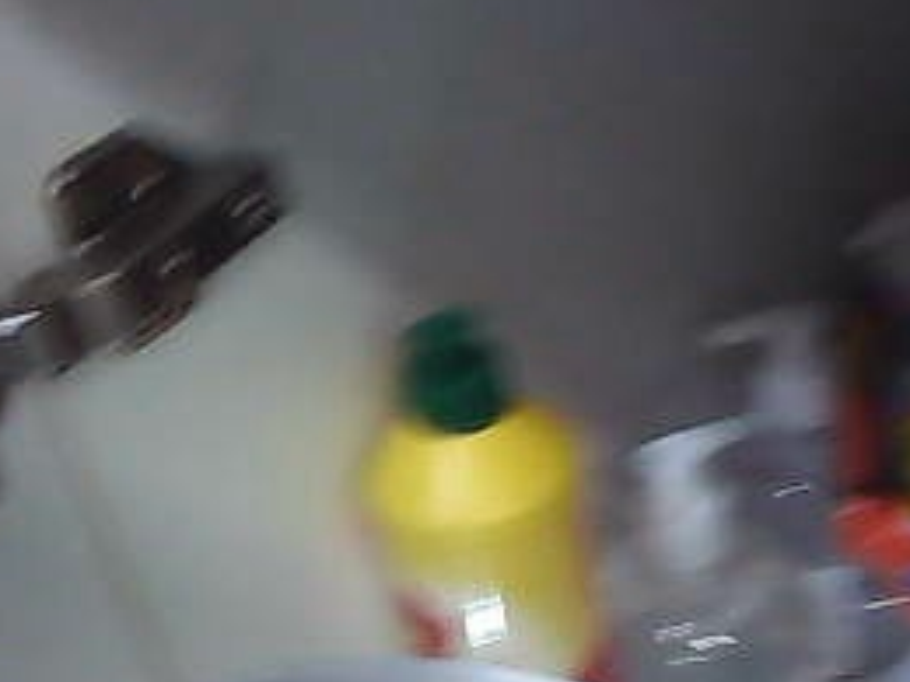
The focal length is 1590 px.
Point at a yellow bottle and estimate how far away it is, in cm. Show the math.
Pixel: (470, 487)
Opposite edges: (370, 509), (583, 488)
Size in the image = sqrt((583 - 370)^2 + (509 - 488)^2) = 214 px
Actual size: about 6.1 cm
Distance = focal length * actual size / size in the image = 1590 * 6.1 / 214 = 45.3 cm
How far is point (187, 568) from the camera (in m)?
0.401
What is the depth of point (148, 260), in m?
0.358
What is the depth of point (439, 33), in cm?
41.5
